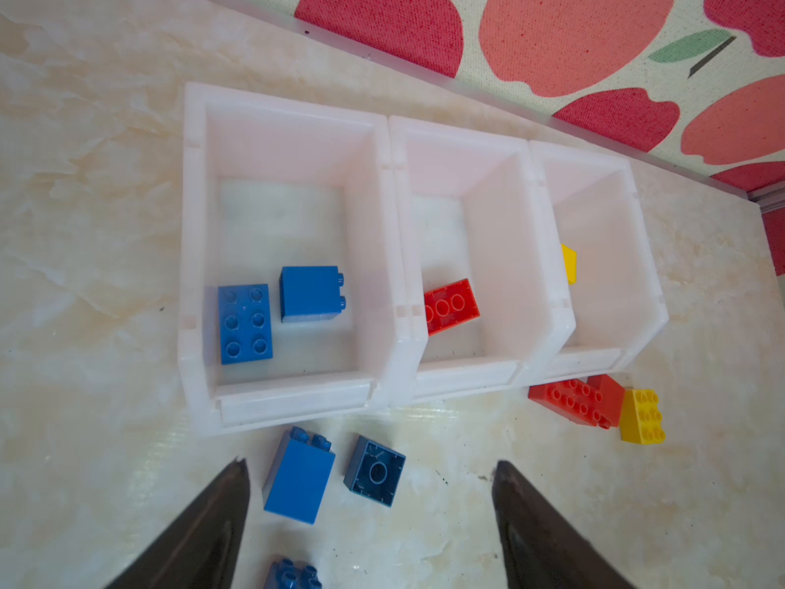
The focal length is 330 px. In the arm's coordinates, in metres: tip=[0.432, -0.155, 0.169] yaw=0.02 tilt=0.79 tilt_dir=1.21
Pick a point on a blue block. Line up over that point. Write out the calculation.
Blue block: pixel (241, 301)
Where the gripper would land: (302, 424)
Error right in the picture ≈ -0.043 m
Error up in the picture ≈ 0.073 m
Picture right, in the arm's axes = (cos(yaw), sin(yaw)) = (cos(0.02), sin(0.02)) = (1.000, 0.020)
Picture up, in the arm's axes = (-sin(yaw), cos(yaw)) = (-0.020, 1.000)
Move = error right × picture right + error up × picture up = -0.043 × (1.000, 0.020) + 0.073 × (-0.020, 1.000) = (-0.044, 0.072) m
New position = tip + move = (0.432, -0.155) + (-0.044, 0.072) = (0.388, -0.083) m
Length of the move = √((-0.044)² + 0.072²) = 0.084 m
Already lined up (within 0.02 m)? 0.084 ≥ 0.02, so no
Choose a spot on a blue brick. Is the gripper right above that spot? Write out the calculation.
Blue brick: pixel (372, 475)
Where the gripper would land: (302, 424)
Error right in the picture ≈ 0.050 m
Error up in the picture ≈ -0.034 m
Picture right, in the arm's axes = (cos(yaw), sin(yaw)) = (cos(0.02), sin(0.02)) = (1.000, 0.020)
Picture up, in the arm's axes = (-sin(yaw), cos(yaw)) = (-0.020, 1.000)
Move = error right × picture right + error up × picture up = 0.050 × (1.000, 0.020) + (-0.034) × (-0.020, 1.000) = (0.051, -0.033) m
New position = tip + move = (0.432, -0.155) + (0.051, -0.033) = (0.483, -0.188) m
Length of the move = √(0.051² + (-0.033)²) = 0.061 m
Lined up (within 0.02 m)? 0.061 ≥ 0.02, so no
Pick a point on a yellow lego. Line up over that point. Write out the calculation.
Yellow lego: pixel (640, 420)
Where the gripper would land: (302, 424)
Error right in the picture ≈ 0.322 m
Error up in the picture ≈ -0.011 m
Picture right, in the arm's axes = (cos(yaw), sin(yaw)) = (cos(0.02), sin(0.02)) = (1.000, 0.020)
Picture up, in the arm's axes = (-sin(yaw), cos(yaw)) = (-0.020, 1.000)
Move = error right × picture right + error up × picture up = 0.322 × (1.000, 0.020) + (-0.011) × (-0.020, 1.000) = (0.322, -0.005) m
New position = tip + move = (0.432, -0.155) + (0.322, -0.005) = (0.754, -0.160) m
Length of the move = √(0.322² + (-0.005)²) = 0.322 m
Already lined up (within 0.02 m)? 0.322 ≥ 0.02, so no
